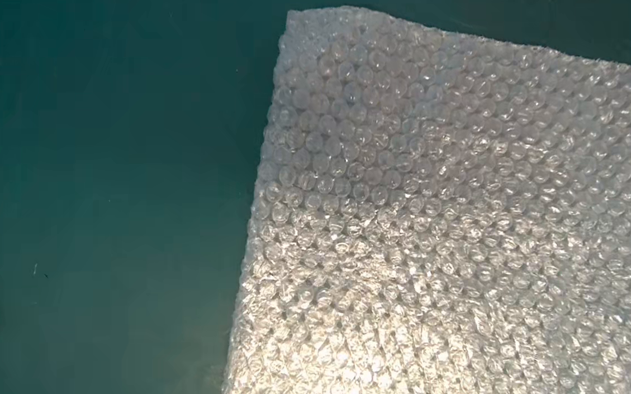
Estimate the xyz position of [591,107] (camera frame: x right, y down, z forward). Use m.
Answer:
(0.148, -0.045, 0.190)

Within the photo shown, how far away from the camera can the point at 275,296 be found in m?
0.201

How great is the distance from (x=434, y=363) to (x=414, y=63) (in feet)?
0.489

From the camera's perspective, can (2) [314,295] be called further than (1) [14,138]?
No

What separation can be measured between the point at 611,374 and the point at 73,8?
34.8 cm

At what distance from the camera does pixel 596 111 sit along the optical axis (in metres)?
0.190

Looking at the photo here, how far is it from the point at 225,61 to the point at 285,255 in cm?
10.6

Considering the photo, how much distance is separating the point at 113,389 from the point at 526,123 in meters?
0.267

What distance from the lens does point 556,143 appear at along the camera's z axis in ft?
0.628

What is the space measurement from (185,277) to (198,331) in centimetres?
3.0

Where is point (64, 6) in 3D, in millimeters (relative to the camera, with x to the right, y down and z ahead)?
(-138, -99, 215)

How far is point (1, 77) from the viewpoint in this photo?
0.219 meters

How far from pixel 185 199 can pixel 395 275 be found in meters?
0.122

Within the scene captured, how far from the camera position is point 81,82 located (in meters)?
0.216

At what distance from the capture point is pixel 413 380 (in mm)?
197

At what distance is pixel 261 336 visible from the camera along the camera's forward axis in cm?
20.2

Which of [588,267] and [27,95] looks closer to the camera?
[588,267]

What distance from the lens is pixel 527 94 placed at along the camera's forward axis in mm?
191

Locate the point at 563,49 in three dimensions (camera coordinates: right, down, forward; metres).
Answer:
(0.139, -0.077, 0.199)

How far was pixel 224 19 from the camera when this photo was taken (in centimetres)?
20.9
